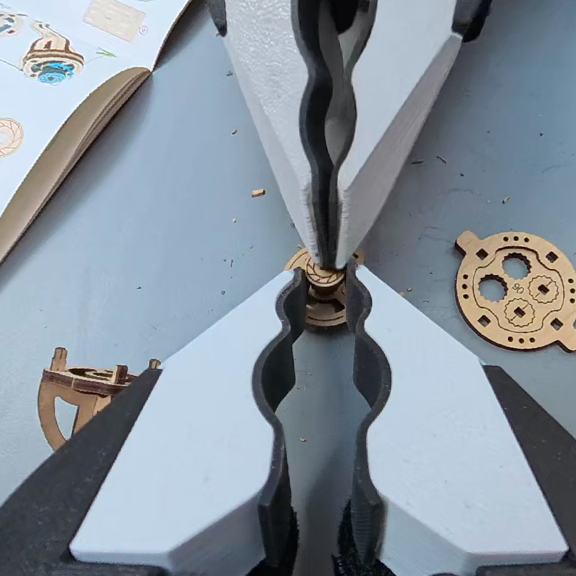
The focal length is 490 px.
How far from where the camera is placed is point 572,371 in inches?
5.96

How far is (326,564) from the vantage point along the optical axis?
0.454ft

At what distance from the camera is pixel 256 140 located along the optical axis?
19.3 cm

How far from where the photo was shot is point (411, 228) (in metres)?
0.175

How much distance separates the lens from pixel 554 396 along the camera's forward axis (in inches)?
5.87

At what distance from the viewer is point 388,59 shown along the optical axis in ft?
0.393

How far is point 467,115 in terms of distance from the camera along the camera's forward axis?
0.189 metres
